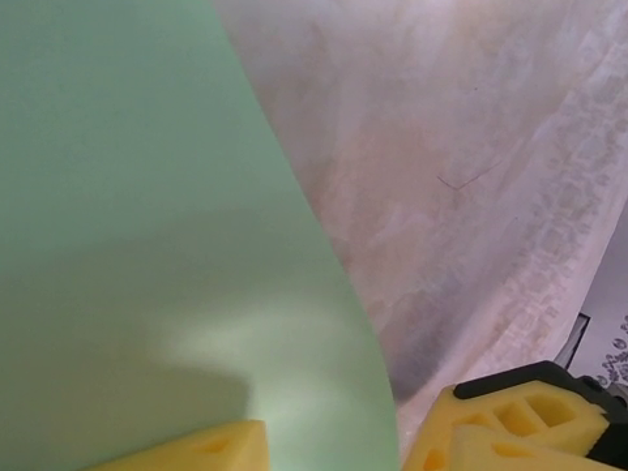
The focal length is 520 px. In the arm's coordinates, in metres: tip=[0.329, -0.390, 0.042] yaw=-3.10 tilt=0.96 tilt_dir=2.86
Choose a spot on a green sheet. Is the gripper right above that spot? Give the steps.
Green sheet: at (148, 287)
Going straight down, the gripper lands at: (300, 405)
Offset right in the image ≈ -0.017 m
Offset up in the image ≈ 0.042 m
Image right, in the arm's axes = (cos(yaw), sin(yaw)) = (cos(-3.10), sin(-3.10)) = (-0.999, -0.042)
Image up, in the arm's axes = (-sin(yaw), cos(yaw)) = (0.042, -0.999)
Move = offset right × image right + offset up × image up = -0.017 × (-0.999, -0.042) + 0.042 × (0.042, -0.999) = (0.019, -0.041) m
Target = tip + move = (0.329, -0.390) + (0.019, -0.041) = (0.348, -0.431) m
Length of the move = √(0.019² + (-0.041)²) = 0.045 m
Lined up (within 0.02 m)? 0.045 ≥ 0.02, so no
